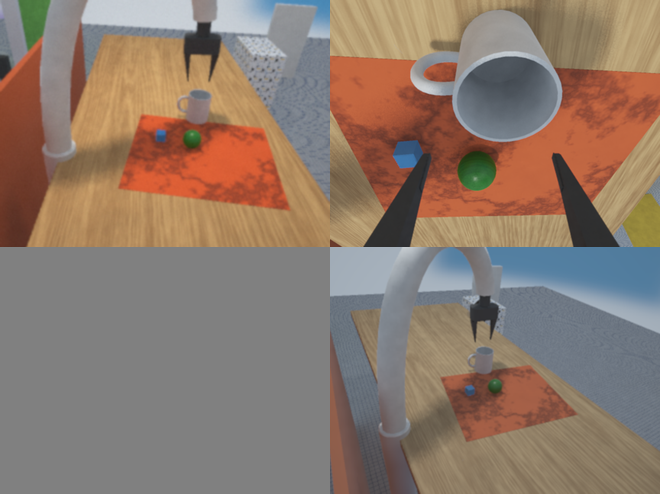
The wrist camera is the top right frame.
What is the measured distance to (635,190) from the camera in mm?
436

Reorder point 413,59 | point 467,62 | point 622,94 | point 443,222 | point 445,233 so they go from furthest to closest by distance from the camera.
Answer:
point 445,233
point 443,222
point 622,94
point 413,59
point 467,62

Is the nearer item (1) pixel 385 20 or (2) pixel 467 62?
(2) pixel 467 62

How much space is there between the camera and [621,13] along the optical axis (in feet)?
0.672

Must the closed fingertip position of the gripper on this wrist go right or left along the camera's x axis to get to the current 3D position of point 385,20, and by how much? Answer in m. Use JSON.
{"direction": "left", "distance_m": 0.100}

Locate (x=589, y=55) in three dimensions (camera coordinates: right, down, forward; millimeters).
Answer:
(104, -74, 232)

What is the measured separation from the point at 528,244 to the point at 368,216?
16.59 inches

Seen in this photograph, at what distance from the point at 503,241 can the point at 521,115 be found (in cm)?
51.4

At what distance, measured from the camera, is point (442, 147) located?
31.3 cm

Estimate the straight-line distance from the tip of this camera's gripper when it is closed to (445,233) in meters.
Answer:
0.492

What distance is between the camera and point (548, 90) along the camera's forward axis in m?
0.170

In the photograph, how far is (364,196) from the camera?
0.390 m

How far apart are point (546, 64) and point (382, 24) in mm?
163

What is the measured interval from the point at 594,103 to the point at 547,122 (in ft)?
0.475

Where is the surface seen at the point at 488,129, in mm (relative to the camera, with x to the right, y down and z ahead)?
(-5, 5, 179)

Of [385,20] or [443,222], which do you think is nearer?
[385,20]

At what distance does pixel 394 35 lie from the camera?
20.6 cm

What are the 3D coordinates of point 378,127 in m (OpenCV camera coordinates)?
(-0.154, 0.005, 0.280)

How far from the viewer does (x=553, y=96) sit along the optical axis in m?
0.158

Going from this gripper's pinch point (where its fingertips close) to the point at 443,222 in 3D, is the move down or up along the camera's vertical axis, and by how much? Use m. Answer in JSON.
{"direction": "down", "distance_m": 0.208}

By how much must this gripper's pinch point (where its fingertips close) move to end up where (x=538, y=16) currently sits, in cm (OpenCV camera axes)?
(4.3, -12.0, 8.8)

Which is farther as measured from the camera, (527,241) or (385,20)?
(527,241)

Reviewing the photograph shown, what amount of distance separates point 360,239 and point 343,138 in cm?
36.4

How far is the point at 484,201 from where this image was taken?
1.397 feet

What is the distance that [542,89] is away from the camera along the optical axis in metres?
0.182

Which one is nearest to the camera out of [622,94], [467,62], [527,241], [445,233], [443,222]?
[467,62]

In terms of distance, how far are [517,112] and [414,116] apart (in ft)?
0.476
